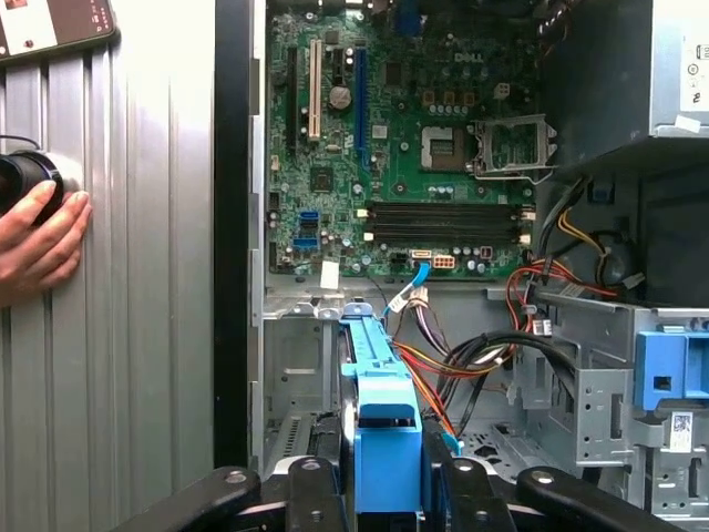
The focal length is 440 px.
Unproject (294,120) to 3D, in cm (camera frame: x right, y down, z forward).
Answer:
(-5.4, -13.6, 39.3)

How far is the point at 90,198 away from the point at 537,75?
432 millimetres

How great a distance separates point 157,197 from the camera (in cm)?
41.1

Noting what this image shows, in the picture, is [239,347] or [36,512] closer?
[239,347]

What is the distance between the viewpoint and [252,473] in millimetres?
106

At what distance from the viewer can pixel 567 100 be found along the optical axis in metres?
0.359

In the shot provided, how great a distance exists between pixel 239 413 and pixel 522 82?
368 mm

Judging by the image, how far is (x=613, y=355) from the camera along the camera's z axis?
0.284 m

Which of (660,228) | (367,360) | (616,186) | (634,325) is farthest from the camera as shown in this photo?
(616,186)

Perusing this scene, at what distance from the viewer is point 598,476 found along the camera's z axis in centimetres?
28.2

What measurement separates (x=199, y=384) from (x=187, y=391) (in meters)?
0.014

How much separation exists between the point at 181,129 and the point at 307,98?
4.86 inches

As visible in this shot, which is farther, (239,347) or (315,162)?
(315,162)

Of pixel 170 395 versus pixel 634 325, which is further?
pixel 170 395

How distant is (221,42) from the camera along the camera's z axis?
0.784ft

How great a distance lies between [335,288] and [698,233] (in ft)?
0.959

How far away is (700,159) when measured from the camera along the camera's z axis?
31.5 centimetres

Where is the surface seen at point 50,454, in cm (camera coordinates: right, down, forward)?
(-28.8, 17.4, 41.1)

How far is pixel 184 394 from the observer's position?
16.35 inches

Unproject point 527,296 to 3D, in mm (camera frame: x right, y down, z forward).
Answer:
(156, 22, 394)

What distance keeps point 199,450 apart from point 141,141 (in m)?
0.298

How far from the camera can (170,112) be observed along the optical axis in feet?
1.338

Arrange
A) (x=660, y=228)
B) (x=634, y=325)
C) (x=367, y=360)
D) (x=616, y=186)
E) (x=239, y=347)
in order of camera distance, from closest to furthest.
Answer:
1. (x=367, y=360)
2. (x=239, y=347)
3. (x=634, y=325)
4. (x=660, y=228)
5. (x=616, y=186)
